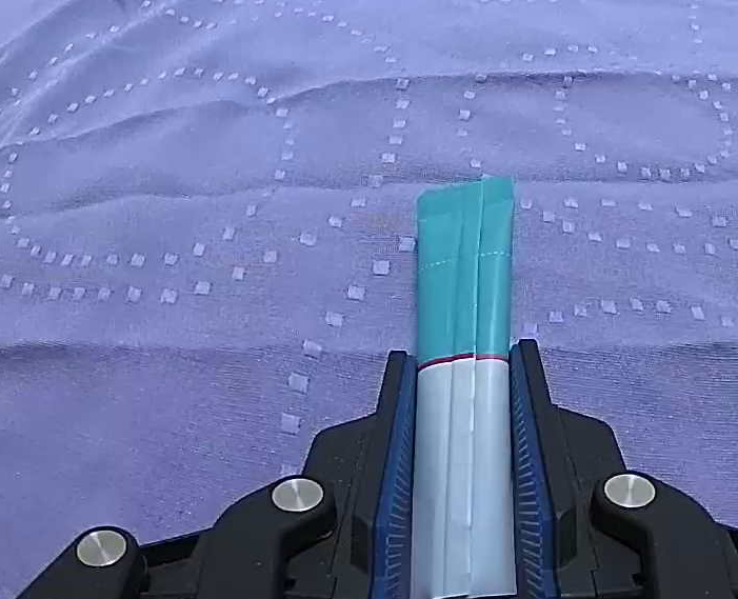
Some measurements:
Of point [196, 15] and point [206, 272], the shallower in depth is point [206, 272].
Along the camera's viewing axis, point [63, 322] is 15.4 cm out.
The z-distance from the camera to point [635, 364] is 13.5 cm.
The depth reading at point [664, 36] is 20.4 cm.
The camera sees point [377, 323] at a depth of 14.7 cm.
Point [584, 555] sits 6.8 cm from the camera.
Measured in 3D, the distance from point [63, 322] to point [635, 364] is 13.9 cm.
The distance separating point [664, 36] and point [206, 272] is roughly 17.9 cm.
